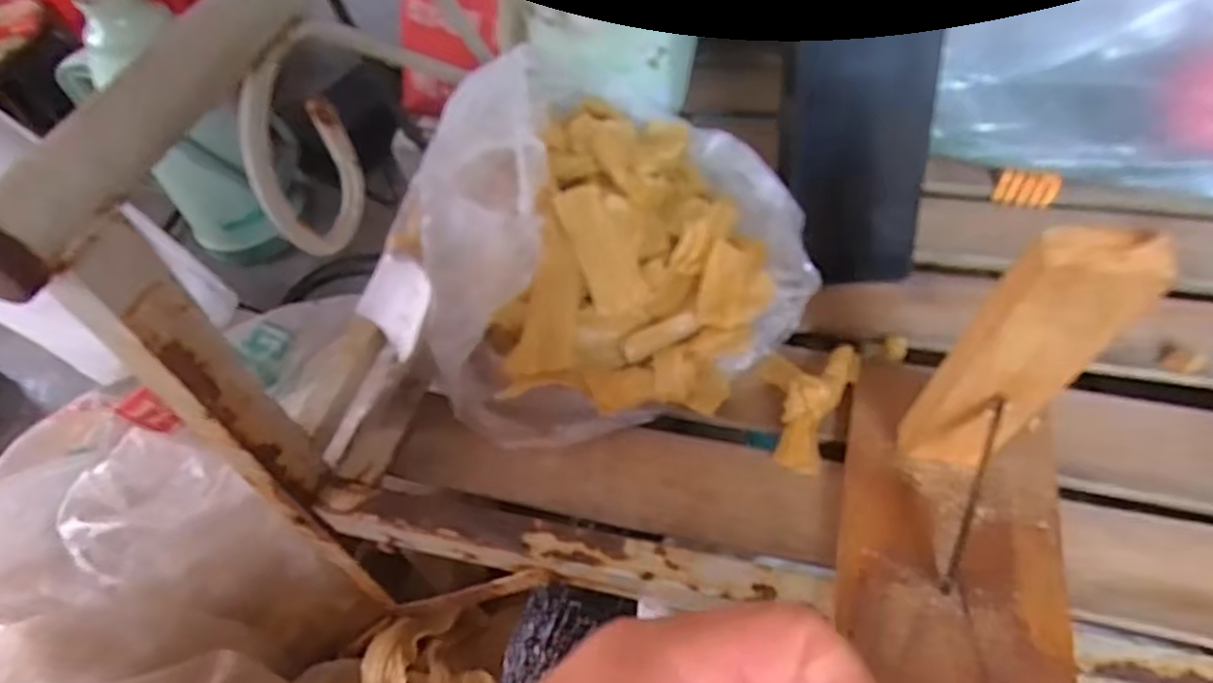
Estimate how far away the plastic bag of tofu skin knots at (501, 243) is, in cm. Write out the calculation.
Edge pixels: (422, 269), (816, 269)
Physical span ≈ 25.1 cm
Span in pixels = 816 − 422 = 394 px
Focal length ≈ 740 px
Depth = focal length × physical span / span in pixels = 740 × 25.1 / 394 = 47.1 cm
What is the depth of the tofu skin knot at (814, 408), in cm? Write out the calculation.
Edge pixels: (852, 346), (781, 465)
Physical span ≈ 7.7 cm
Span in pixels = √((852 − 781)² + (465 − 346)²) = 139 px
Depth = focal length × physical span / span in pixels = 740 × 7.7 / 139 = 41.0 cm
